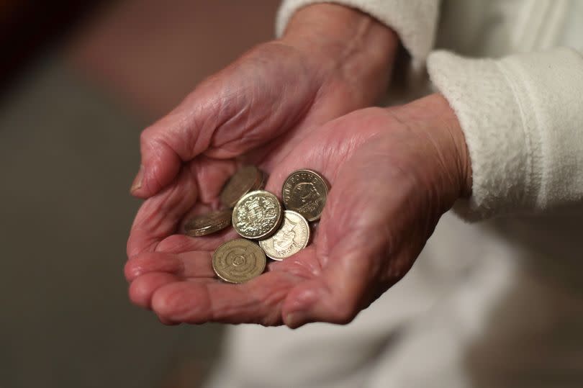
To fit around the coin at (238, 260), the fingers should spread 2.2 cm.
